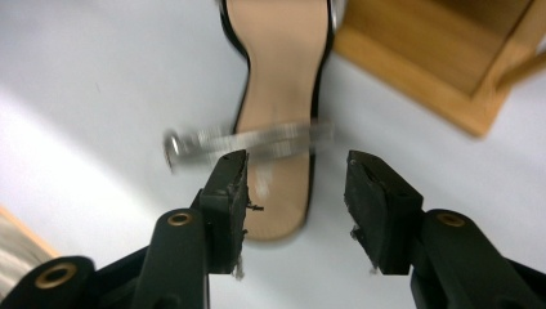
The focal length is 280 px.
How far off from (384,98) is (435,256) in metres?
0.178

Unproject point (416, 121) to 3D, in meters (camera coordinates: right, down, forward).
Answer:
(0.110, -0.025, 0.213)

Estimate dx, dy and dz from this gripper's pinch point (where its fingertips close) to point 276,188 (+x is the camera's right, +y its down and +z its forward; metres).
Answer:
(-0.006, 0.016, 0.068)

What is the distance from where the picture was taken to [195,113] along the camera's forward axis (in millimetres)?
223

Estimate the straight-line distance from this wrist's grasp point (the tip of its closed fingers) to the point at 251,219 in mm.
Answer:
78

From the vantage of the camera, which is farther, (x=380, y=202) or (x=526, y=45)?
(x=526, y=45)

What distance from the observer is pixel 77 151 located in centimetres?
22.3

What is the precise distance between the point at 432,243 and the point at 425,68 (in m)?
0.192

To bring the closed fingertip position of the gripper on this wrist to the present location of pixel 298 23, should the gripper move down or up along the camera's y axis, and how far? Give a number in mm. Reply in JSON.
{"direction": "up", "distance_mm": 85}

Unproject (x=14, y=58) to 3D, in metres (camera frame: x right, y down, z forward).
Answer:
(-0.222, -0.082, 0.240)

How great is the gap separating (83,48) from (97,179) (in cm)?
11.6

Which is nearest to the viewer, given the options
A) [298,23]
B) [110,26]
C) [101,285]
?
[101,285]

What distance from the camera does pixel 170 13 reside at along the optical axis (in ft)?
0.787

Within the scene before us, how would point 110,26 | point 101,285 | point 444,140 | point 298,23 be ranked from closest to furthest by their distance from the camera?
point 101,285
point 298,23
point 444,140
point 110,26

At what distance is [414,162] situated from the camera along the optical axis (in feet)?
0.683

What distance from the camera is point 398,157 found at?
0.687 ft

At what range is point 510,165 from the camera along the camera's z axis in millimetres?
204

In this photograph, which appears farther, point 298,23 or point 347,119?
point 347,119

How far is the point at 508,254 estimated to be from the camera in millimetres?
195

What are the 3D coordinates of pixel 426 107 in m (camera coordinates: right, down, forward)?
(0.117, -0.035, 0.211)

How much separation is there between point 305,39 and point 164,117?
0.127 metres

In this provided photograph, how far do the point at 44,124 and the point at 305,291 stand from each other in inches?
9.66

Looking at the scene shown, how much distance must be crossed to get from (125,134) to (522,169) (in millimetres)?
302

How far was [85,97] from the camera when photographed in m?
0.230

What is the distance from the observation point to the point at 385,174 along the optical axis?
8.4cm

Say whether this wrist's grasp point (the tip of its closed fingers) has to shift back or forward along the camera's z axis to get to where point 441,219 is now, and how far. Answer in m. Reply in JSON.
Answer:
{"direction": "back", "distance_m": 0.044}
